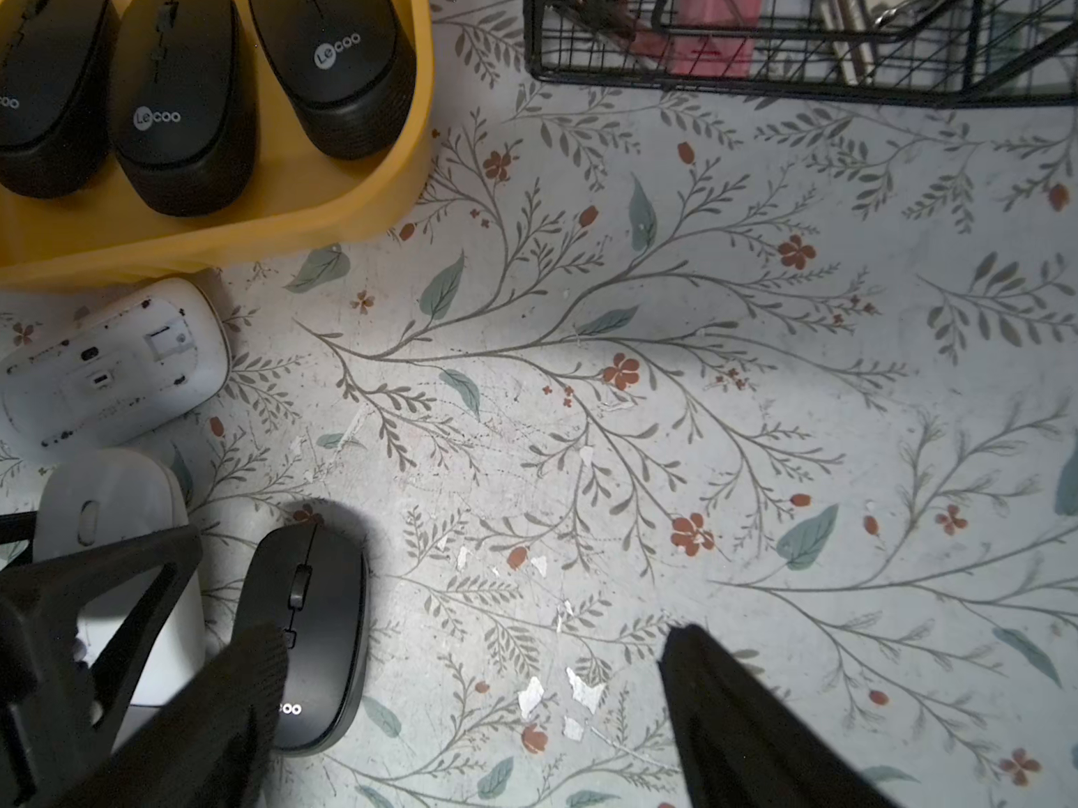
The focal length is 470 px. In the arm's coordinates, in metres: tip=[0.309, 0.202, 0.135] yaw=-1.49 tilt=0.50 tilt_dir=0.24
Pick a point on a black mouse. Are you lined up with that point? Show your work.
Black mouse: pixel (305, 631)
Spot straight below the gripper: (504, 504)
Gap right in the picture ~ -0.086 m
Gap up in the picture ~ -0.048 m
Picture right, in the arm's axes = (cos(yaw), sin(yaw)) = (cos(-1.49), sin(-1.49)) = (0.081, -0.997)
Picture up, in the arm's axes = (-sin(yaw), cos(yaw)) = (0.997, 0.081)
Move = gap right * picture right + gap up * picture up = -0.086 * (0.081, -0.997) + (-0.048) * (0.997, 0.081) = (-0.055, 0.082) m
New position = tip + move = (0.309, 0.202) + (-0.055, 0.082) = (0.254, 0.284) m
Length of the move = sqrt((-0.055)**2 + 0.082**2) = 0.099 m
Lined up (within 0.02 m)? 0.099 >= 0.02, so no
